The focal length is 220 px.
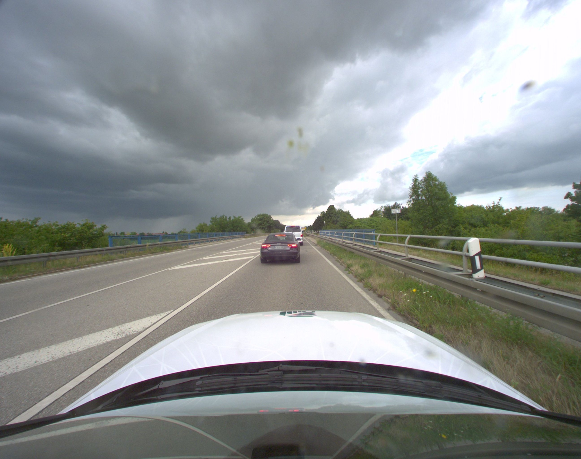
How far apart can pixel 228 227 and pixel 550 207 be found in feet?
350

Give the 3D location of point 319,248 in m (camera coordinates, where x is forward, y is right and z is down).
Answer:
(17.15, 1.99, 1.58)

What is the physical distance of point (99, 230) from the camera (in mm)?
14409

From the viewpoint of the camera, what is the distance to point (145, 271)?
8320 mm

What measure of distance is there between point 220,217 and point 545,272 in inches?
1921

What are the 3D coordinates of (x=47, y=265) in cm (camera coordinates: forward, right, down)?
(887, -1009, 150)

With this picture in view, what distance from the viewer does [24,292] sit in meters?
5.75

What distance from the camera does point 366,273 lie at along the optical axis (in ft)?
20.9

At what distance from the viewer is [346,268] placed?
809 cm

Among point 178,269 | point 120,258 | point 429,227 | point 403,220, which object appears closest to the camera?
point 178,269

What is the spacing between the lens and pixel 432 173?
13432 millimetres

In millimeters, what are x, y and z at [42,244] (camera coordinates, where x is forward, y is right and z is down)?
(11061, -12828, 806)

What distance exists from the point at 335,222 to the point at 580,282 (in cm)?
4833

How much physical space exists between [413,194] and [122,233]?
21.5 metres

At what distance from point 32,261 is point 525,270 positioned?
17273mm

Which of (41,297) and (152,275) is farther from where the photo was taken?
(152,275)

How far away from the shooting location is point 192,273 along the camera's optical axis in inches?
310

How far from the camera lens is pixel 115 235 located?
639 inches

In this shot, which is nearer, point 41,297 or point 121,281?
point 41,297

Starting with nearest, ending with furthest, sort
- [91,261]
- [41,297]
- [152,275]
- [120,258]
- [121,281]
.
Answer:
[41,297]
[121,281]
[152,275]
[91,261]
[120,258]

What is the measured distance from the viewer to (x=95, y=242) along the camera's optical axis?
50.6ft

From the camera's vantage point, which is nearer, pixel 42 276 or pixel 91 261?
pixel 42 276

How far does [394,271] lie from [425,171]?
10.6m
